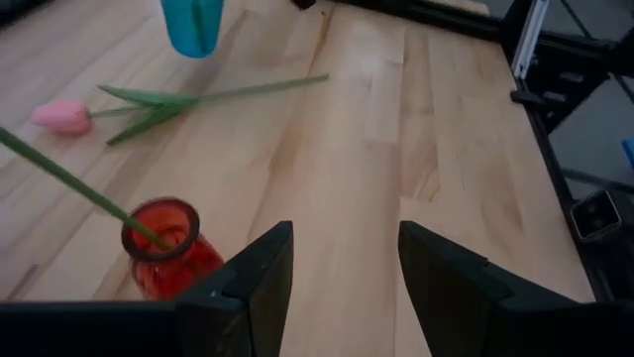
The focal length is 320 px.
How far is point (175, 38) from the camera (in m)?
0.376
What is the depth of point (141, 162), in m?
0.318
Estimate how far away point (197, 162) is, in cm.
32.9
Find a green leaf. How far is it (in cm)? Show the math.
Pixel: (161, 113)
Edge pixels: (108, 139), (177, 106)
Apparent size = √((177 - 108)² + (139 - 106)²) = 76 px
True size ≈ 7.9 cm
Distance = focal length · true size / apparent size = 320 · 7.9 / 76 = 33.3 cm
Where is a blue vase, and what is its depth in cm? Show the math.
Pixel: (203, 19)
Edge pixels: (167, 29), (219, 29)
Apparent size = 219 - 167 = 52 px
True size ≈ 5.8 cm
Distance = focal length · true size / apparent size = 320 · 5.8 / 52 = 35.7 cm
